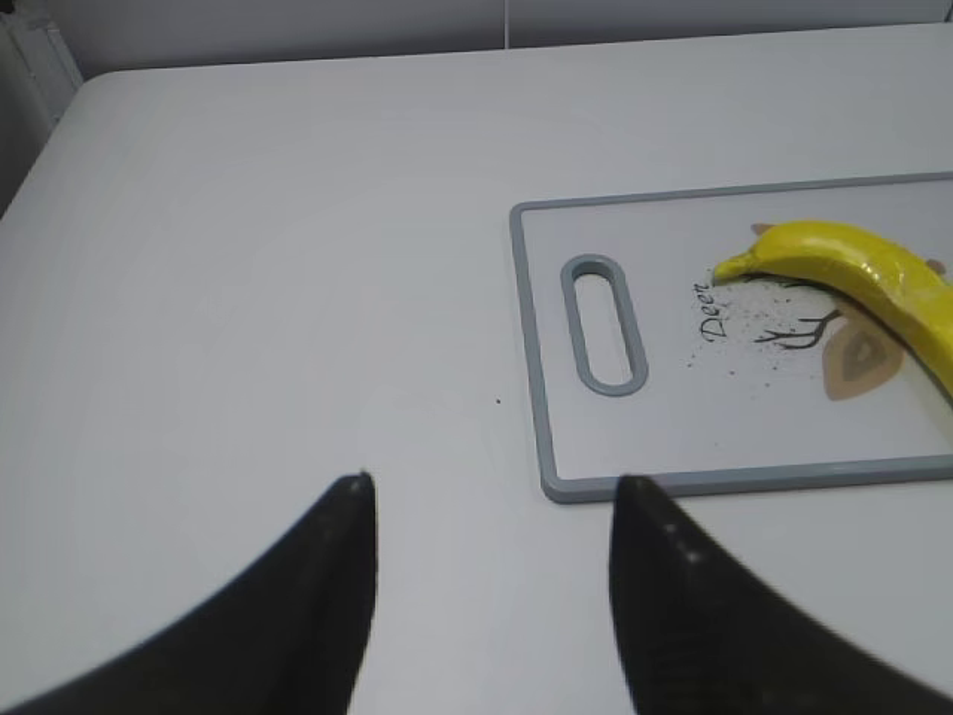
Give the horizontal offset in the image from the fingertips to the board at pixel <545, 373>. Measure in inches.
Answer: My estimate is 1.3 inches right.
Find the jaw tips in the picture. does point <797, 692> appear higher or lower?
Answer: Point <797, 692> is lower in the picture.
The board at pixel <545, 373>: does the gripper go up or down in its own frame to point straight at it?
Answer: Shift down.
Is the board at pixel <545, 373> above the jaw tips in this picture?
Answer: Yes.
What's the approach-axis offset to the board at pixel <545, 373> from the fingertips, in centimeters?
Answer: 28.7 centimeters along the approach axis.
